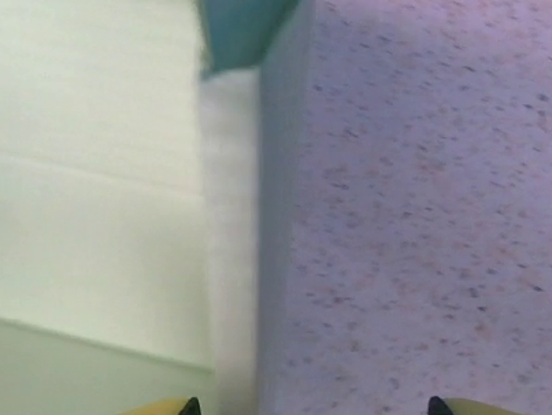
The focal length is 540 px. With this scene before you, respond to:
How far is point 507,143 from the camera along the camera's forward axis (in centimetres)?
24.9

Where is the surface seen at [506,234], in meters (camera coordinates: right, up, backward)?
(0.103, -0.012, -0.234)

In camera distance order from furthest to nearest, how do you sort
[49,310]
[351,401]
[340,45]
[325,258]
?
[340,45], [325,258], [351,401], [49,310]

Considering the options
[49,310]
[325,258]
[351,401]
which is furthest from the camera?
[325,258]

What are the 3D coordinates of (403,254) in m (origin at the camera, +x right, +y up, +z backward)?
(0.056, -0.021, -0.234)

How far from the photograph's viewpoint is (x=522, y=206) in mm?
238

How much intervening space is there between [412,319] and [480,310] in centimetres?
2.9

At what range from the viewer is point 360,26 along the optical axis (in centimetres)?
27.7

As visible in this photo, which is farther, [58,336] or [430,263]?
[430,263]

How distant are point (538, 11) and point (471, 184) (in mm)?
107

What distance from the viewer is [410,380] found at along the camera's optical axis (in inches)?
8.48

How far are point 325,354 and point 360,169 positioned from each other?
86 mm

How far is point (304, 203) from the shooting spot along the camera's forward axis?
0.246 metres

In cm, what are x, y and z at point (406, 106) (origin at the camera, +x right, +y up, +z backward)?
(6.3, 4.9, -25.9)

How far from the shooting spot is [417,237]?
0.236 m

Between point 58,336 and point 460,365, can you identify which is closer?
point 58,336

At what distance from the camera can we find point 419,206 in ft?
0.792

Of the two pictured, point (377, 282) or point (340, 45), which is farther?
point (340, 45)

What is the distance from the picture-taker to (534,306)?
22.2 cm

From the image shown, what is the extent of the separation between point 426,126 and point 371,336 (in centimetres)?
10.3

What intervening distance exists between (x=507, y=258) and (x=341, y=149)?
90 mm

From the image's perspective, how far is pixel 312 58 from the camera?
0.892 ft

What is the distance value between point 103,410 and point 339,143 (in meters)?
0.161
